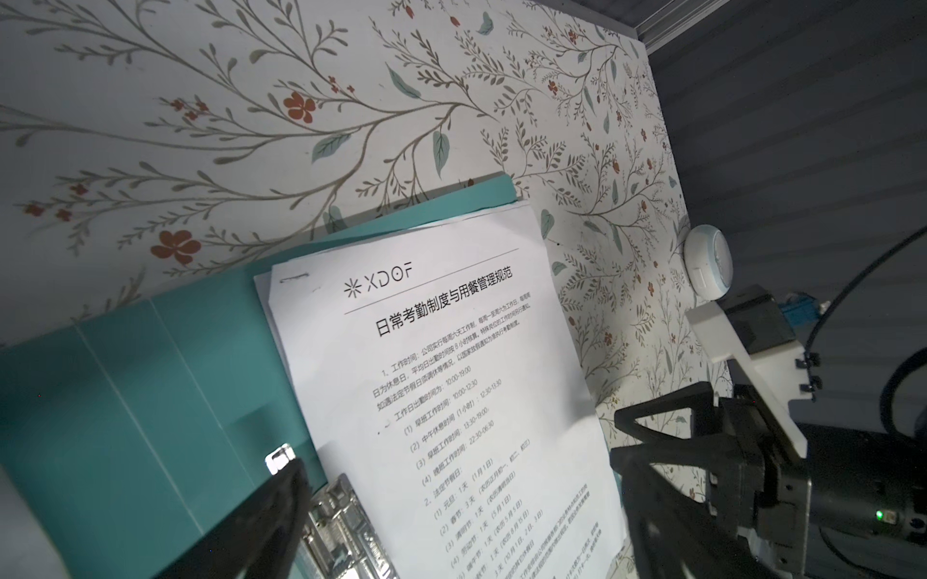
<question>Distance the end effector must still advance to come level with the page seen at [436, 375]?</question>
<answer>0.097 metres</answer>
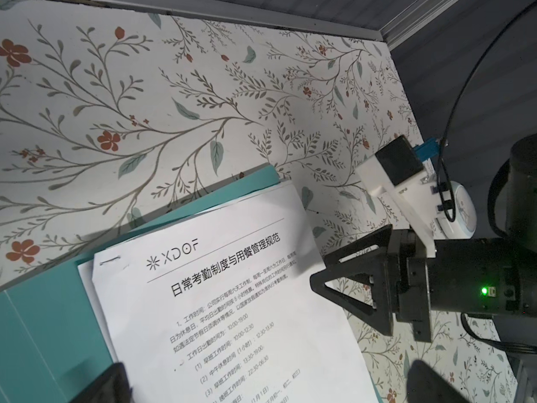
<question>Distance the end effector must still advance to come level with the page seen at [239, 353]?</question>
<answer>0.106 metres</answer>
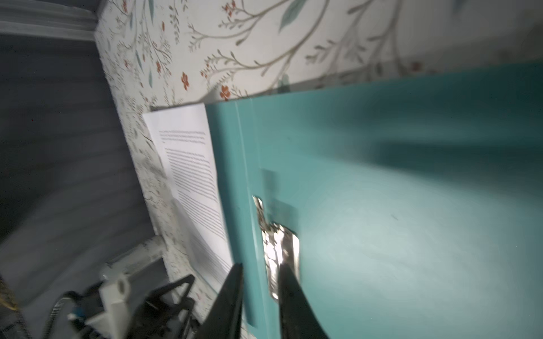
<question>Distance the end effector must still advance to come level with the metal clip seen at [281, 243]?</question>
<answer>0.065 metres</answer>
